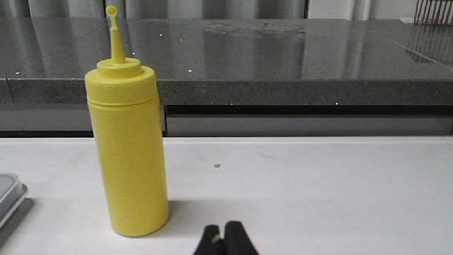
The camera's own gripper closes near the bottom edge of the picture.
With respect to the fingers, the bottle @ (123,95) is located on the left.
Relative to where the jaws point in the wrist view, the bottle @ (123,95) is 0.5 cm up.
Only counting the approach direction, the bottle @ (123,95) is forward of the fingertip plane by 20.7 cm.
